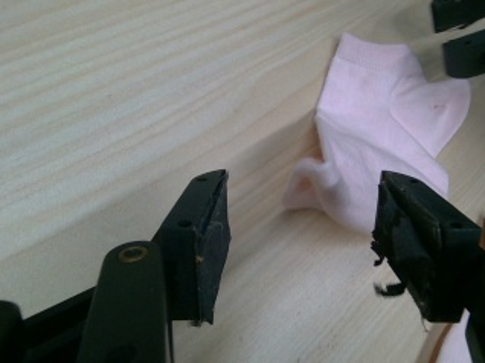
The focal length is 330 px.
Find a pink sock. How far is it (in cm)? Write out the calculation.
Position in the image: (389, 116)
Endpoints: (316, 115), (434, 157)
Apparent span = √((434 − 316)² + (157 − 115)²) = 125 px
Actual span ≈ 7.4 cm
Distance from the camera = focal length × actual span / apparent span = 330 × 7.4 / 125 = 19.5 cm
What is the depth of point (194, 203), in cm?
8.2
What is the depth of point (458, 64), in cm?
17.0
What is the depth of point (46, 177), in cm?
12.4
